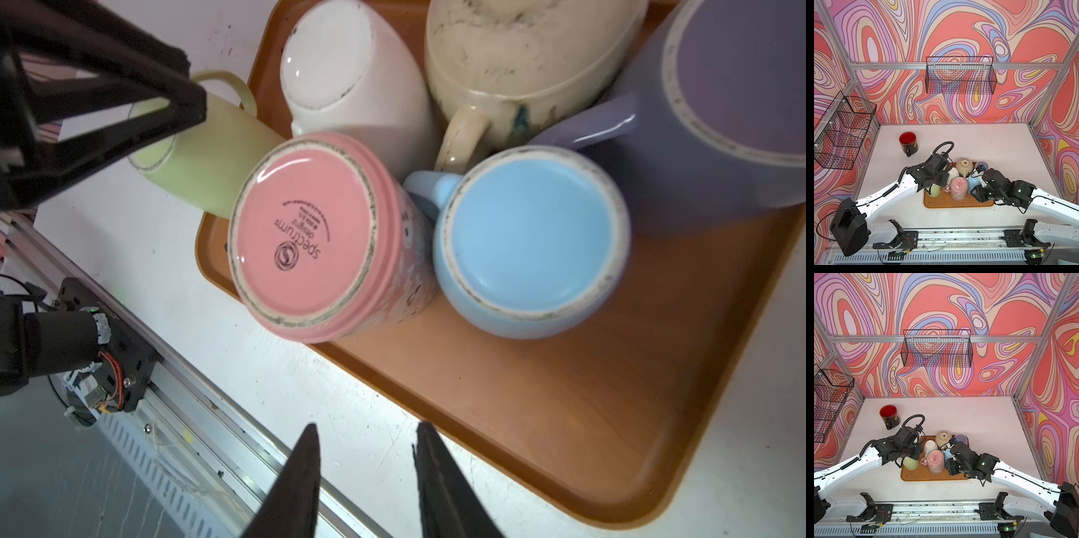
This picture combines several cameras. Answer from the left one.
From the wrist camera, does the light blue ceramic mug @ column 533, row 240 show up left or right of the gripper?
Right

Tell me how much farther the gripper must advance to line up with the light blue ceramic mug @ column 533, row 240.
1.6in

